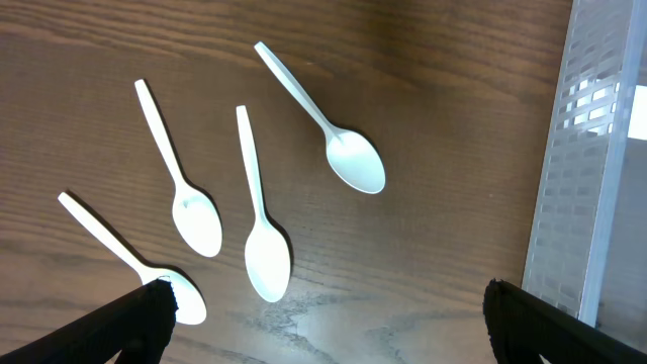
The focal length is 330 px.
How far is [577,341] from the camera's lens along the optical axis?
60 mm

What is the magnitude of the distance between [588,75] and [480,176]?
10.4 centimetres

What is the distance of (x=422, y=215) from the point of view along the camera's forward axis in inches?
11.01

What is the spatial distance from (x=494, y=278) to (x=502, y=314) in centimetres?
21.9

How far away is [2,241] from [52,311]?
0.078 m

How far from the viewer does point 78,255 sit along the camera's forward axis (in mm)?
288

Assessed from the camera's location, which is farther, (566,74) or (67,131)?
(67,131)

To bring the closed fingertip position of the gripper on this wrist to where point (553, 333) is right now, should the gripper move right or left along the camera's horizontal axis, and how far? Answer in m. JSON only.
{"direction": "right", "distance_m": 0.047}

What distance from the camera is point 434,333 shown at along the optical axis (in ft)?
0.905

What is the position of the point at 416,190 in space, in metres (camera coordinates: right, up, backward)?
(0.077, -0.007, -0.281)

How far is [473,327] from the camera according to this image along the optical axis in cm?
27.5

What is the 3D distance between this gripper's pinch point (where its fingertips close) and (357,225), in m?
0.188

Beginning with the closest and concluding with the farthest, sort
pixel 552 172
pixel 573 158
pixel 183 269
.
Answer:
1. pixel 573 158
2. pixel 552 172
3. pixel 183 269

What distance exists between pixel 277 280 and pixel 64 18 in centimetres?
30.6

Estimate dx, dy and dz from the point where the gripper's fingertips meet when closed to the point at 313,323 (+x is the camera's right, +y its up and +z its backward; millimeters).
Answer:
(-9, -86, -185)

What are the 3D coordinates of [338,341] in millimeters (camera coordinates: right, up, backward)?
(10, -135, -279)

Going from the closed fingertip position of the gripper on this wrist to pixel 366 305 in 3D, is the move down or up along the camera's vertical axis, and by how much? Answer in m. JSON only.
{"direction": "down", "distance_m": 0.071}

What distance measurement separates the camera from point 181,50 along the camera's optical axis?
29.1cm

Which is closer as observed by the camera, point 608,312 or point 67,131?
point 608,312

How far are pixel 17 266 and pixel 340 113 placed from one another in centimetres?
31.7

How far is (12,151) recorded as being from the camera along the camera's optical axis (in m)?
0.294

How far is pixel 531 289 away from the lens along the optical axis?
258mm

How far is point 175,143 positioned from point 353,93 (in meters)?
0.162

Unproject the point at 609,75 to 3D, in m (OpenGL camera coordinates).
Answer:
(0.186, 0.071, -0.214)

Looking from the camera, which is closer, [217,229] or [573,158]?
[573,158]

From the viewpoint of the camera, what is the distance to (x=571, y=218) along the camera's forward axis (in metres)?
0.222

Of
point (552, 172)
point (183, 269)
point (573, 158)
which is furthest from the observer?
point (183, 269)
